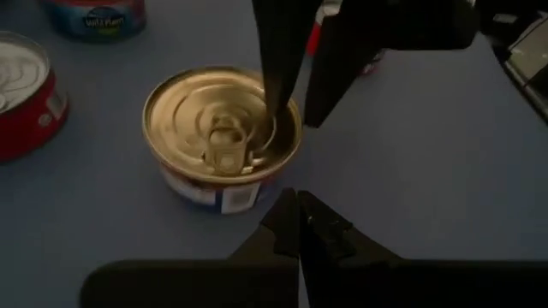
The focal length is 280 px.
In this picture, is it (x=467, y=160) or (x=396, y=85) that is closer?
(x=467, y=160)

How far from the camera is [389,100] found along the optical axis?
10.39 inches

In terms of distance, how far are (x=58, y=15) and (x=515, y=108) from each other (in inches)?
17.48

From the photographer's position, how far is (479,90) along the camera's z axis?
30.7 centimetres

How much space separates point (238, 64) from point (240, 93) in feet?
0.344

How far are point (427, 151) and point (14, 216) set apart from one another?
0.282 metres

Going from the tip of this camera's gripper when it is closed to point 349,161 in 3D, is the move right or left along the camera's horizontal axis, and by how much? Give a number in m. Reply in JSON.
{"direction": "right", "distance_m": 0.046}

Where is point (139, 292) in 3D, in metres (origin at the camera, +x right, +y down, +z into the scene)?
(-0.018, 0.018, 0.036)

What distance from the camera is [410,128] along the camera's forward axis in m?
0.246

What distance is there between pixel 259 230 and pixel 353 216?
0.126m

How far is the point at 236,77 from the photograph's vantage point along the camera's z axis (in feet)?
0.533

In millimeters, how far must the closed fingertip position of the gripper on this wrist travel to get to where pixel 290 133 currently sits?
52

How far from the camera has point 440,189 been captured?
211 millimetres

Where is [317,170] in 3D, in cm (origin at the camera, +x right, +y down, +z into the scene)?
(3.0, 1.0, 19.9)

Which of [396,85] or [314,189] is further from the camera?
[396,85]

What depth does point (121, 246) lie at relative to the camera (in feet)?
0.477

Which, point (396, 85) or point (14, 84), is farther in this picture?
point (396, 85)

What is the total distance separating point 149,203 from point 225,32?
19.3 centimetres

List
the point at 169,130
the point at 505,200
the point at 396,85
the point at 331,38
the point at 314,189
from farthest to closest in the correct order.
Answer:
the point at 396,85, the point at 505,200, the point at 314,189, the point at 331,38, the point at 169,130

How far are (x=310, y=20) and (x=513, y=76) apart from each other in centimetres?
34.0

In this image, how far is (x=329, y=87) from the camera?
0.509 feet

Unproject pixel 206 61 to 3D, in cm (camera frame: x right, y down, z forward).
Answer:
(-6.2, -8.6, 24.8)

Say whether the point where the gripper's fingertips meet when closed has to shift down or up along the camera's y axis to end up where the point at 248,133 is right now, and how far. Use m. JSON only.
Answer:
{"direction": "up", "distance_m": 0.032}

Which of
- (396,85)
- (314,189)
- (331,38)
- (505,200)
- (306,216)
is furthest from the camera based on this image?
(396,85)

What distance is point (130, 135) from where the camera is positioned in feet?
0.613

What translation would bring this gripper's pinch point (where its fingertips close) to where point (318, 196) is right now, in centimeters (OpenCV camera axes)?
(1.9, 0.8, 7.8)

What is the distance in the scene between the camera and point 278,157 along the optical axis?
14.4cm
